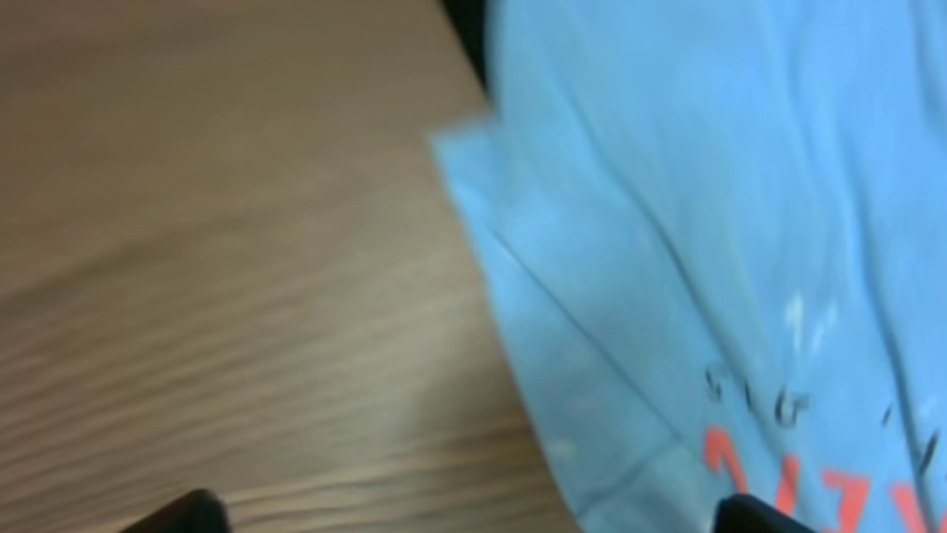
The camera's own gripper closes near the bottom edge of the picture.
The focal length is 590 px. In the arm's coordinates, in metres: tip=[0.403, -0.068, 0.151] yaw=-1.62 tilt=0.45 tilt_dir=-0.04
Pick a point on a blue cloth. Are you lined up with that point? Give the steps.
Blue cloth: at (750, 178)
Spot straight below the gripper: (471, 399)
Offset right in the picture ≈ 0.112 m
Offset up in the picture ≈ 0.092 m
Picture right, in the arm's axes = (cos(yaw), sin(yaw)) = (cos(-1.62), sin(-1.62)) = (-0.049, -0.999)
Picture up, in the arm's axes = (-sin(yaw), cos(yaw)) = (0.999, -0.049)
Move = offset right × picture right + offset up × picture up = 0.112 × (-0.049, -0.999) + 0.092 × (0.999, -0.049) = (0.086, -0.116) m
Target = tip + move = (0.403, -0.068) + (0.086, -0.116) = (0.489, -0.184) m
Length of the move = √(0.086² + (-0.116)²) = 0.144 m
Lined up (within 0.02 m)? 0.144 ≥ 0.02, so no
